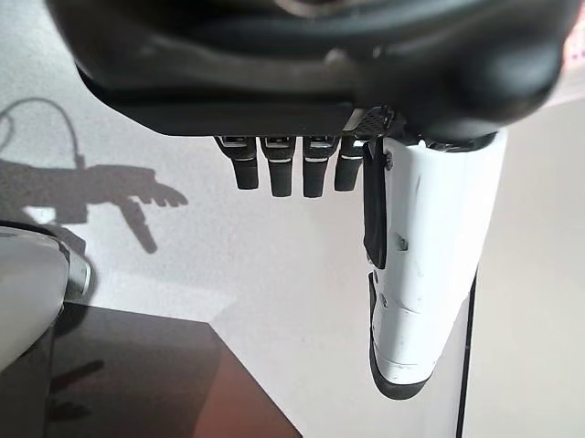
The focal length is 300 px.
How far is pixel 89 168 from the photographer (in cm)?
51.5

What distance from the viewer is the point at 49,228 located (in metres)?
0.477

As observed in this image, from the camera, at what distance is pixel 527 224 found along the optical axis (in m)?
1.563

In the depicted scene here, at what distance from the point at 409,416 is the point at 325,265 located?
837 mm

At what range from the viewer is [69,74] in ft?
1.644

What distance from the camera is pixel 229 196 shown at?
701 mm

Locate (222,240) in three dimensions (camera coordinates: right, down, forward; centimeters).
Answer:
(-17.9, 6.1, 68.4)

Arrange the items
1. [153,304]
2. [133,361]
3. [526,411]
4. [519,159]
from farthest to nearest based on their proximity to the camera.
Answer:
[519,159] → [526,411] → [153,304] → [133,361]

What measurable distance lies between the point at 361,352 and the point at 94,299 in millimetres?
834

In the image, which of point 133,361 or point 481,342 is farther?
point 481,342

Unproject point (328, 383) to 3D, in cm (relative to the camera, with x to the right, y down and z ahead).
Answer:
(8.7, 52.2, 91.3)

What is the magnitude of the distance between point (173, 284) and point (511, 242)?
65.52 inches

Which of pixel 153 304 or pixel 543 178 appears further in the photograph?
pixel 543 178

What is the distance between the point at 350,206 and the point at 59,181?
77.8cm

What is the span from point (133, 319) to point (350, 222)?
27.40 inches

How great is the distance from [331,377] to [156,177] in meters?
0.768

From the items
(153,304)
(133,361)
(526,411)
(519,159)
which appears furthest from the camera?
(519,159)

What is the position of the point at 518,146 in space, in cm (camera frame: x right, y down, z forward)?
(132.4, -41.1, 179.9)

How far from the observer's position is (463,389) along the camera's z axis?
137.5cm

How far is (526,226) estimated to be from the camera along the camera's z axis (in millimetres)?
1560

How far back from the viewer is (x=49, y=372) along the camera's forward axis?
30.5cm

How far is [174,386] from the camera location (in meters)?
0.367

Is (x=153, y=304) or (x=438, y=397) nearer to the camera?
(x=153, y=304)
